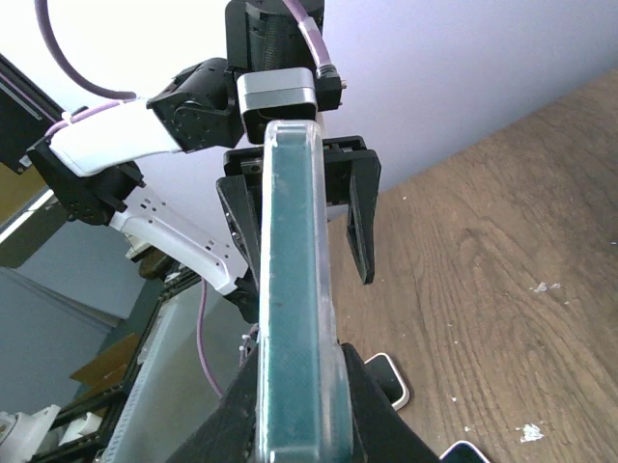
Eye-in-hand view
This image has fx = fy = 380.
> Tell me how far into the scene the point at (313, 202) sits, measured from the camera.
It's about 6.8cm away.
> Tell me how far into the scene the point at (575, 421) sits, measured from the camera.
It's about 33.2cm away.
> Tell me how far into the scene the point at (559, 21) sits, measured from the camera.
It's about 62.7cm away.
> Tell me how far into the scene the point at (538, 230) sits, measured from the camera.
It's about 48.8cm away.
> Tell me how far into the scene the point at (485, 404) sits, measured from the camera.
It's about 38.6cm away.
